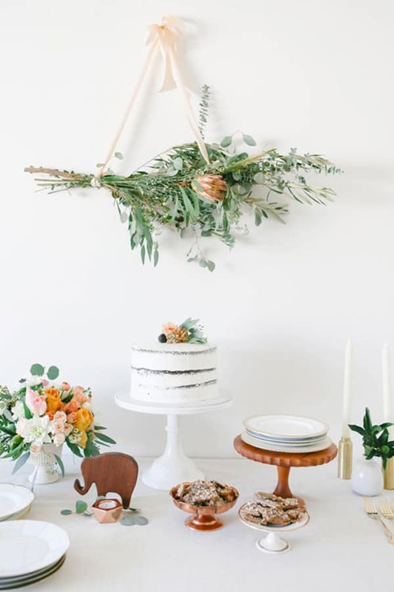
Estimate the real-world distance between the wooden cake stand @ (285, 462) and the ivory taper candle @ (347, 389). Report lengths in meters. Approximately 0.358 m.
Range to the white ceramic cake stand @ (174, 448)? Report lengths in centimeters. Approximately 233.6 cm.
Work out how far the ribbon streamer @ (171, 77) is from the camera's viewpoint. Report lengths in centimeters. Approximately 252.7 cm.
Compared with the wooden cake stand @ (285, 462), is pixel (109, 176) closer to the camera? No.
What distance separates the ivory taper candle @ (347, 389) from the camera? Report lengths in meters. Approximately 2.367 m.
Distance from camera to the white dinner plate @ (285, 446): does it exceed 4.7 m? No.
